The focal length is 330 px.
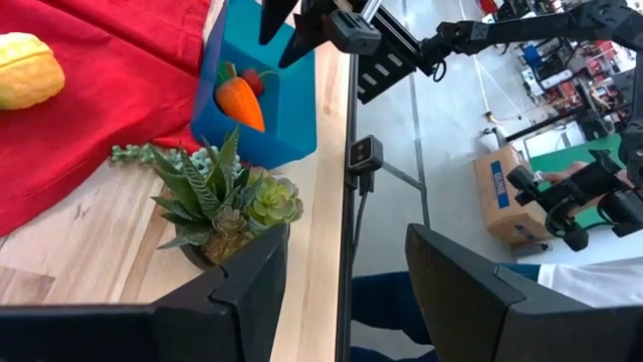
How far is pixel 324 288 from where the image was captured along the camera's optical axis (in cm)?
38.8

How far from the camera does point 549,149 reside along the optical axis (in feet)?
11.575

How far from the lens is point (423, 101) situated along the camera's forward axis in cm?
309.5

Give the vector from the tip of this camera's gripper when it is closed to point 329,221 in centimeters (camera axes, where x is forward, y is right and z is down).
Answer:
(32.4, -0.3, 3.1)

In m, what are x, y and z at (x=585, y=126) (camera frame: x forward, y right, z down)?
(3.158, 2.567, -0.567)

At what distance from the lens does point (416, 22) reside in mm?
3709

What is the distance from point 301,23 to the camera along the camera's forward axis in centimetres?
31.0

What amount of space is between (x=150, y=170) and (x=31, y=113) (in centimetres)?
9.5

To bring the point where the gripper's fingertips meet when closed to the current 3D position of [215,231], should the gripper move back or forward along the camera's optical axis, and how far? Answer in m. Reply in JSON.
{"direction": "forward", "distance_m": 0.124}

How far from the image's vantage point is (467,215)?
2810 mm

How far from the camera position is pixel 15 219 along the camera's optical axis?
8.98 inches

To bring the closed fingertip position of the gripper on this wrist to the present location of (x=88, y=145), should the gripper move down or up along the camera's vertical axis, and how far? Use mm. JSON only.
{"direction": "up", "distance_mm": 52}

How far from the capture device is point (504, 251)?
3.068 metres

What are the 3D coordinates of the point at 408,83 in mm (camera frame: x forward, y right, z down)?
(3001, 785, -924)

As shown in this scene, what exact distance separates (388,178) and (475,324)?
7.156 ft

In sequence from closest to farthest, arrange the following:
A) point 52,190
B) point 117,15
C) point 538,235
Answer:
point 52,190
point 117,15
point 538,235

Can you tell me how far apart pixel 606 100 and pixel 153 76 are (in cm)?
408.4

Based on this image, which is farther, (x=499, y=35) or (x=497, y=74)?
(x=497, y=74)

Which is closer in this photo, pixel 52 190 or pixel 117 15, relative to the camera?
pixel 52 190

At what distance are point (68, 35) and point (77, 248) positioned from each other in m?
0.194

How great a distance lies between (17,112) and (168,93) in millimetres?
124

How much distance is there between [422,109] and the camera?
3012 millimetres

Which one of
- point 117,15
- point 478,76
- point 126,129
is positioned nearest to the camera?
point 126,129

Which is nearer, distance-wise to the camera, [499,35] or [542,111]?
[499,35]

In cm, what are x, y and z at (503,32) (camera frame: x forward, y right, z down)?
(78.9, 44.1, -37.0)

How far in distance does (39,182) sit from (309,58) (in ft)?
1.057

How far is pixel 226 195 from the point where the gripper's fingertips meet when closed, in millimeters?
150
